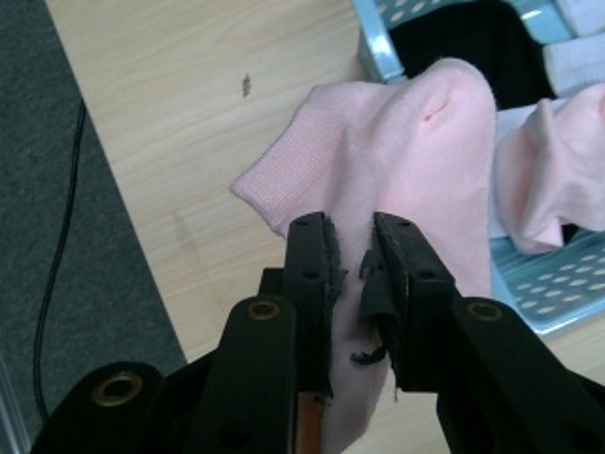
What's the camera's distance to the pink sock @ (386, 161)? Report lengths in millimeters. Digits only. 118
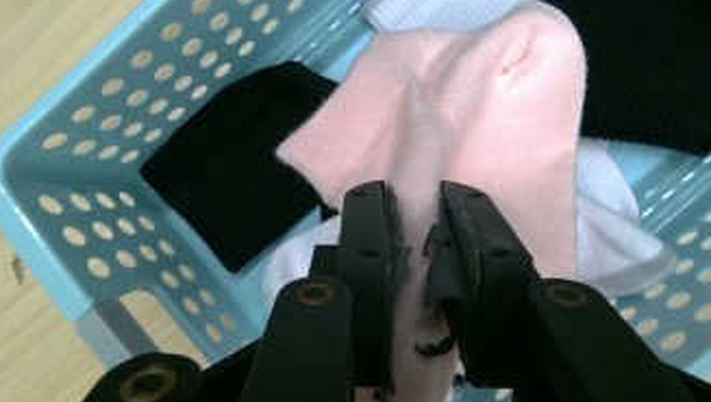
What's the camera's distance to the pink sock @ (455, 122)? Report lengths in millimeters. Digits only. 119
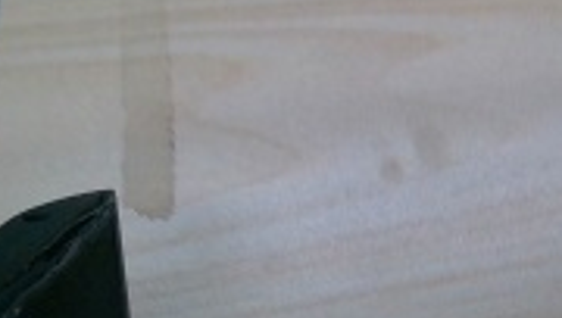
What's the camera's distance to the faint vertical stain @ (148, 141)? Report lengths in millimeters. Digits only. 134
